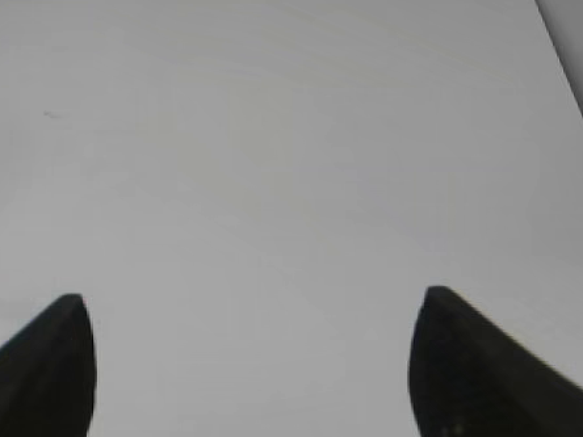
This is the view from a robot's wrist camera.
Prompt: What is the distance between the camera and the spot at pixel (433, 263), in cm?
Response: 41.6 centimetres

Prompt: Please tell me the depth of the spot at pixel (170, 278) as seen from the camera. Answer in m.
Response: 0.386 metres

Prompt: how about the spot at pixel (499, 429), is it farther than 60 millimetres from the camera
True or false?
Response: true

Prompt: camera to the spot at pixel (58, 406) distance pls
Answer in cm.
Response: 9.9 centimetres

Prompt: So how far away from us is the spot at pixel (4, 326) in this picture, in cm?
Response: 35.6 centimetres

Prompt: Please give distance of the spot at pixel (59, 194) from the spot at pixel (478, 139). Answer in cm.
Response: 30.1 centimetres

